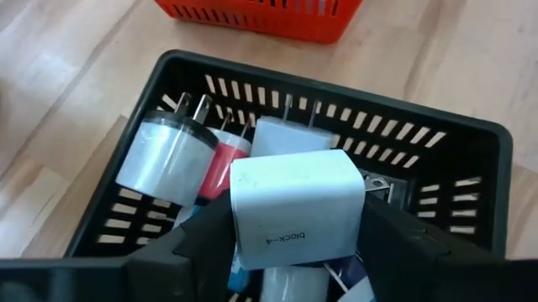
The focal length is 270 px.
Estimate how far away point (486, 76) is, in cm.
17.1
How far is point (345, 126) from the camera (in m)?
0.13
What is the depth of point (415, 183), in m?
0.15
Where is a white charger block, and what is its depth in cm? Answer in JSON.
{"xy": [292, 205], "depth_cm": 8.4}
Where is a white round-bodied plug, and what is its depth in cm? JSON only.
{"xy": [164, 155], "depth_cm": 10.0}
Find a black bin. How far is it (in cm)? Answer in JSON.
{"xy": [471, 179], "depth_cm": 11.2}
